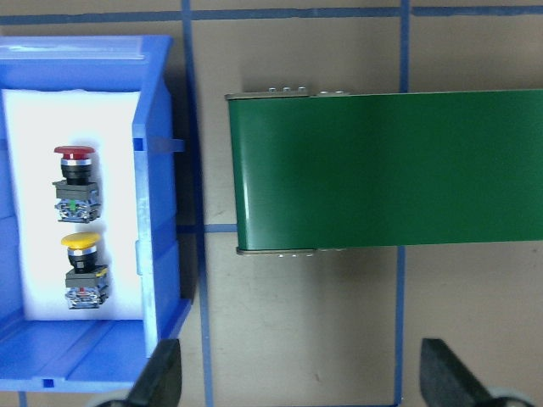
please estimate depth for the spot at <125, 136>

41.9 centimetres

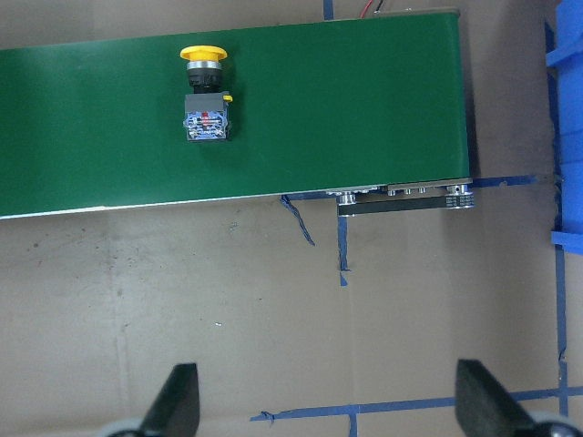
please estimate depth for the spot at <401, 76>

38.4 centimetres

